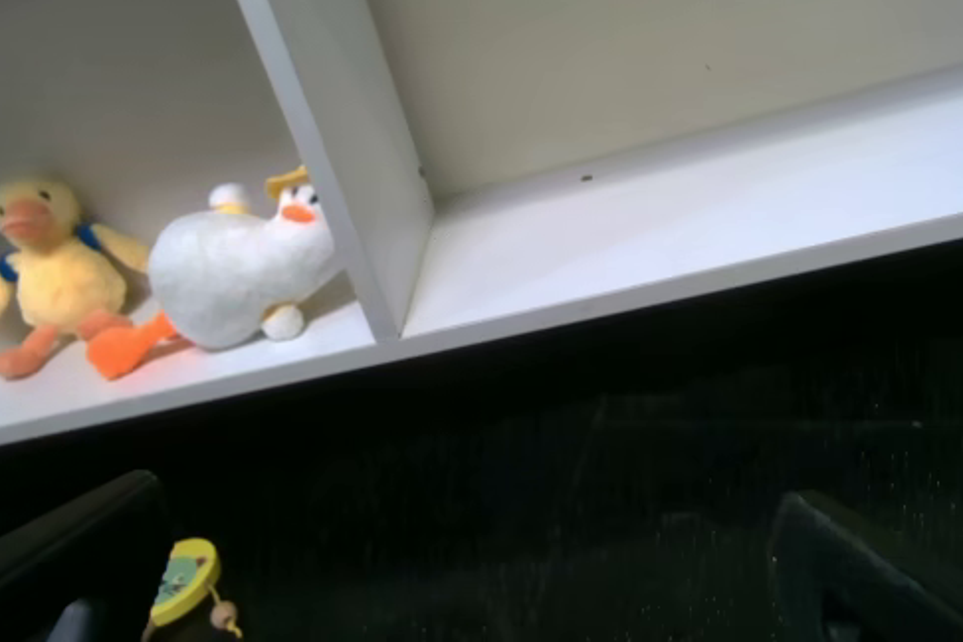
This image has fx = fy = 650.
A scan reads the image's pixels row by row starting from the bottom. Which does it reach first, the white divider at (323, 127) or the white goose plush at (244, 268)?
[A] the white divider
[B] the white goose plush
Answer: B
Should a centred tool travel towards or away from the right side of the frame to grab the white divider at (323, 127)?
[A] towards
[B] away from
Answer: B
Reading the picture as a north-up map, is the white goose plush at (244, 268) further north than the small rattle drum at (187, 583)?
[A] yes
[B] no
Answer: A
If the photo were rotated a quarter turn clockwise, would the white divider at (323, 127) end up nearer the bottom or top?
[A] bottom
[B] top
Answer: B
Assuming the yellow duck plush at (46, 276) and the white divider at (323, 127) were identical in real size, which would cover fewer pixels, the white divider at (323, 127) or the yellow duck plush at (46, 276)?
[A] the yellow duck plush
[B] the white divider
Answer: A
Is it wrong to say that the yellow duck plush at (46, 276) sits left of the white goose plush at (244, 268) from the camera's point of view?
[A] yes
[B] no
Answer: B
